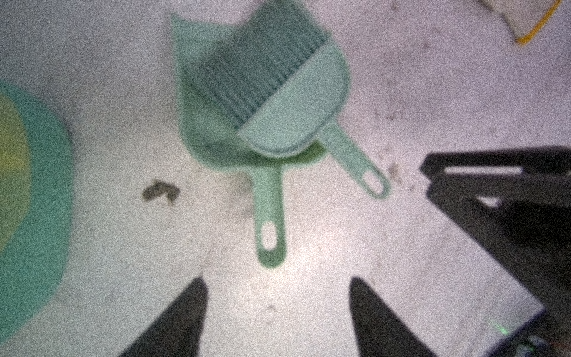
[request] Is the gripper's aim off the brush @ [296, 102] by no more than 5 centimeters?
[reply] no
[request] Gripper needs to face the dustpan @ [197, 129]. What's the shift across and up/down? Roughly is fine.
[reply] 8 centimeters left, 4 centimeters up
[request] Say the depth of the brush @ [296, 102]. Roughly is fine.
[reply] ~18 centimeters
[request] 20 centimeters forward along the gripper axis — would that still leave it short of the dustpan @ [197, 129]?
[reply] no
